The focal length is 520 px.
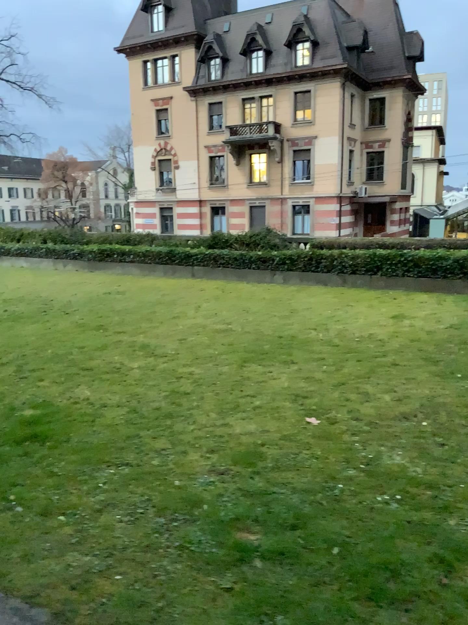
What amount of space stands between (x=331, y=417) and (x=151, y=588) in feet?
6.46

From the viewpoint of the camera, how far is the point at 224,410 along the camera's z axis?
3.95 meters

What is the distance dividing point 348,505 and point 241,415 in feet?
4.34

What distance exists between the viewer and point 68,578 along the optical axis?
2.17 m

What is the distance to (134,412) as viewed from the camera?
3932 mm

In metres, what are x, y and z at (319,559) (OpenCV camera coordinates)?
(0.37, 1.10, 2.25)

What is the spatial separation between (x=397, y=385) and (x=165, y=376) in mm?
2015

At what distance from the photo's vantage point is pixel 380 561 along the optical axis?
2221 mm

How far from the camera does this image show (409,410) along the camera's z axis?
3820 millimetres

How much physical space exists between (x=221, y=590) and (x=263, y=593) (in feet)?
0.55

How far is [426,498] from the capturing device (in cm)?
270

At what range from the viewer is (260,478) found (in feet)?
9.64

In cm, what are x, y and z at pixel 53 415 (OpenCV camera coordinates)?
(-134, 82, 389)

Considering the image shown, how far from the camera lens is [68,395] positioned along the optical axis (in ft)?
14.0

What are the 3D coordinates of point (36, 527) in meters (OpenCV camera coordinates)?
(-0.96, 1.08, 2.54)

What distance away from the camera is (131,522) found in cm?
257
